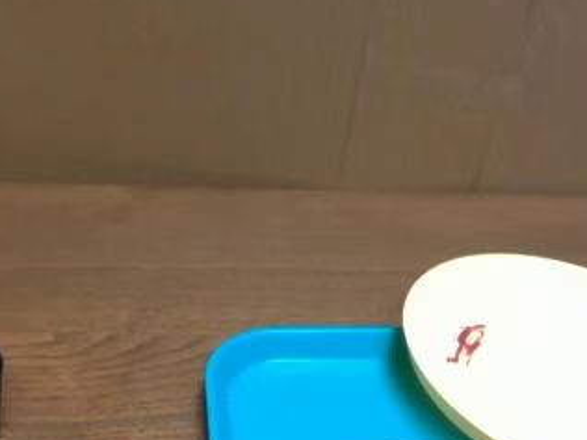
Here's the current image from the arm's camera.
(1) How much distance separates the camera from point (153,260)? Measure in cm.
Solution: About 47.6 centimetres
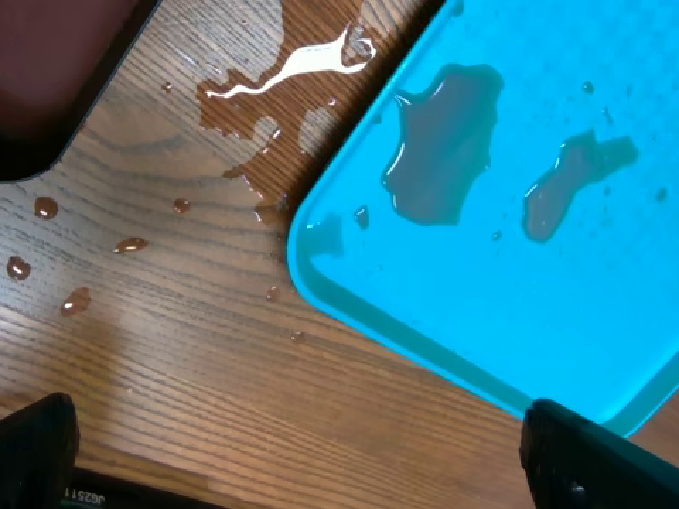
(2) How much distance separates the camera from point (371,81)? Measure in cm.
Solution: About 23.5 centimetres
